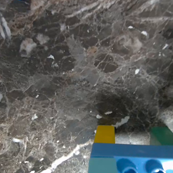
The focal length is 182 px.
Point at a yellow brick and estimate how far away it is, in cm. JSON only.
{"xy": [104, 134], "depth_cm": 14.4}
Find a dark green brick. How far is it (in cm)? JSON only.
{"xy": [163, 136], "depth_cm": 13.9}
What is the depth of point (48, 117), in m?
0.169
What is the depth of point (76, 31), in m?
0.154
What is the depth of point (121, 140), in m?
0.167
